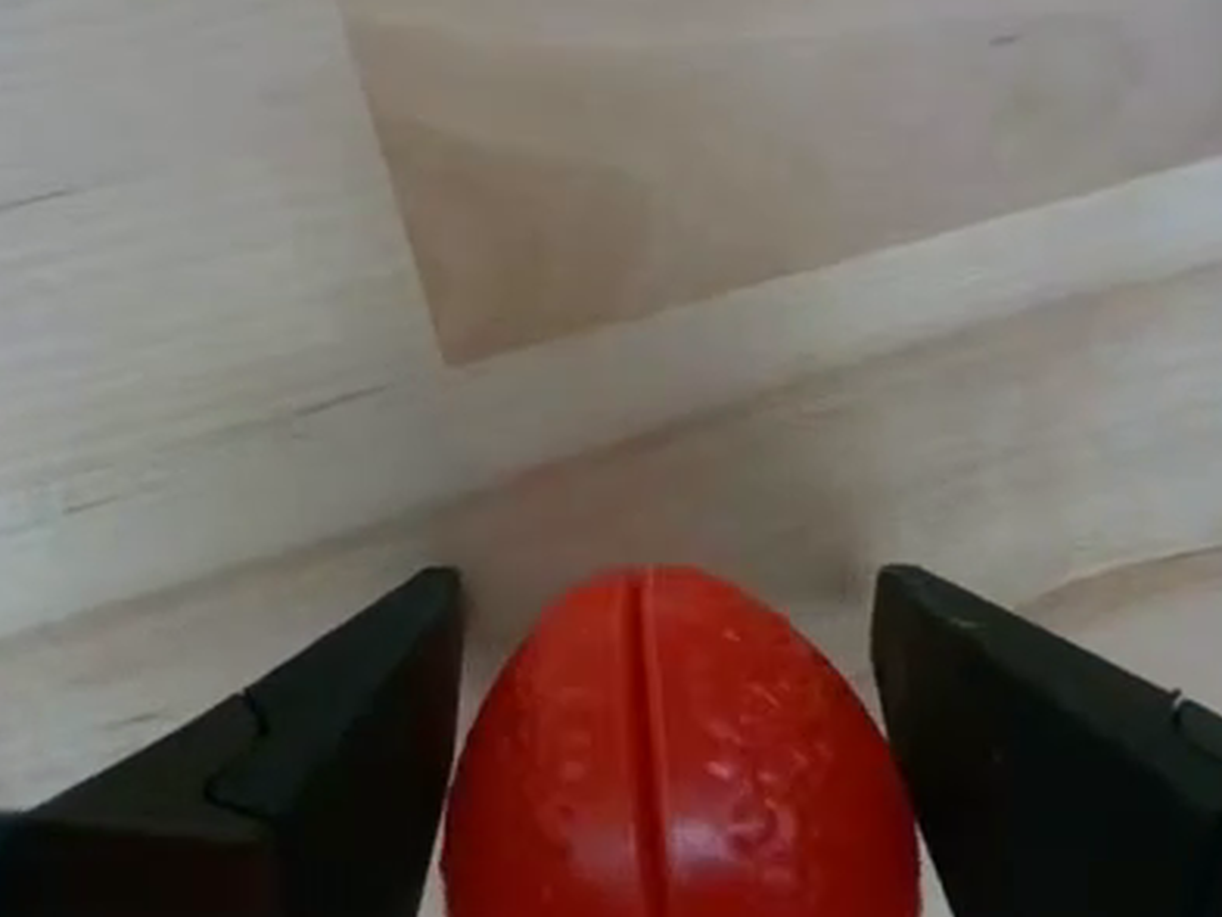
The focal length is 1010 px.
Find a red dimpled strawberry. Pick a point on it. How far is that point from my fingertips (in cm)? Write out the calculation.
Where the fingertips would meet: pixel (644, 612), depth ≈ 11.0 cm
Red dimpled strawberry: pixel (676, 825), depth ≈ 7.1 cm
Forward = object depth − fingertip depth = 7.1 − 11.0 = -3.9 cm
Right of the fingertips ≈ -0.1 cm
Down from the fingertips ≈ 0.9 cm
Distance = √(forward² + right² + down²) = √((-3.9)² + (-0.1)² + 0.9²) = 4.0 cm
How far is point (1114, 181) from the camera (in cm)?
9.8
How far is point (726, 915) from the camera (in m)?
0.069
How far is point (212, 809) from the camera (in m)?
0.060
